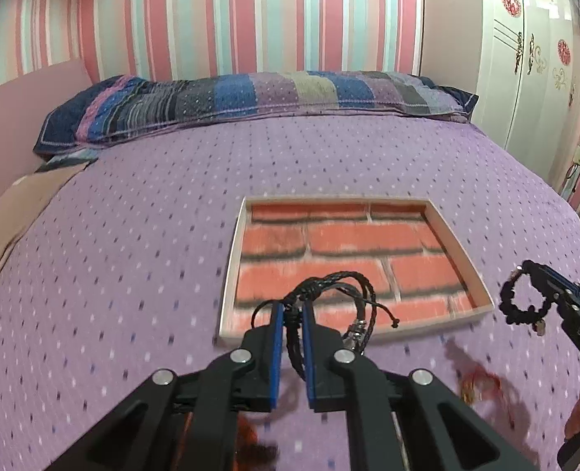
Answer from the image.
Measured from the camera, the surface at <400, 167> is 57.8 cm away.
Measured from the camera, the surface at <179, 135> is 82.1 cm away.
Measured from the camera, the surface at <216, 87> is 90.1 cm away.
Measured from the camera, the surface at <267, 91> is 88.7 cm away.
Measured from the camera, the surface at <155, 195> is 50.2 cm away.
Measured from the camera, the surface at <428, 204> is 41.5 cm away.
